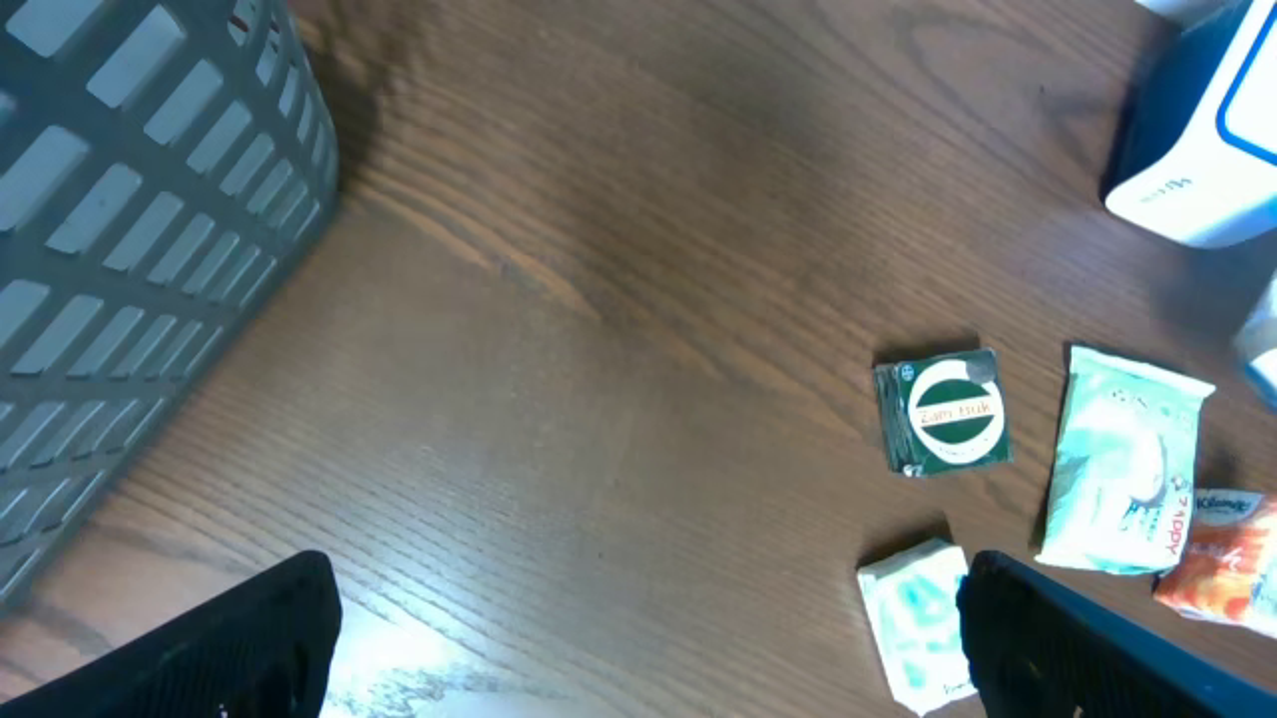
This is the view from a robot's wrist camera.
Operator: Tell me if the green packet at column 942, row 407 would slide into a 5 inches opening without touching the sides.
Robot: yes
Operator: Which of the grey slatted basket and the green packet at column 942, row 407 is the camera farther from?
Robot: the green packet
